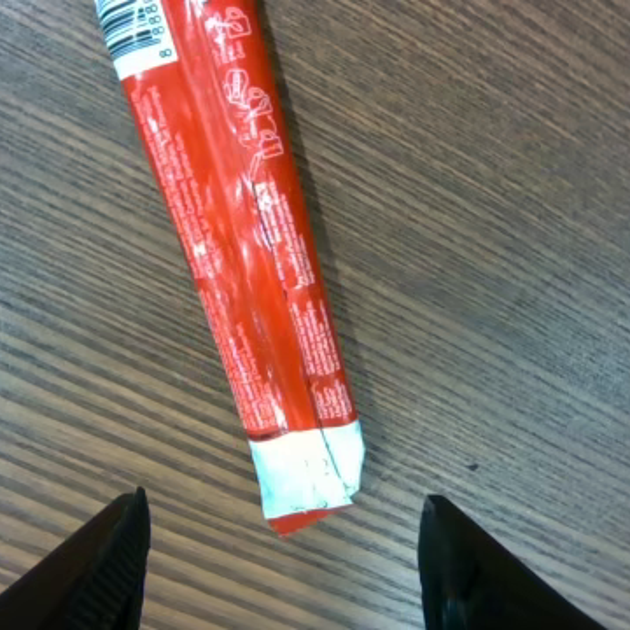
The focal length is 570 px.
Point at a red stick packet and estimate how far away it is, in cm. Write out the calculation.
Position in the image: (186, 46)
Opposite edges: (190, 267), (308, 227)
Size in pixels = √((308 - 190)² + (267 - 227)²) = 125 px
True size ≈ 2.7 cm
Depth = focal length · true size / size in pixels = 570 · 2.7 / 125 = 12.3 cm
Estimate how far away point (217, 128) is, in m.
0.116
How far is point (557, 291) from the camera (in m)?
0.135
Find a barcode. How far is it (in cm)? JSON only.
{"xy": [126, 46], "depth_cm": 11.2}
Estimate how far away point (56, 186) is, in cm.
12.7
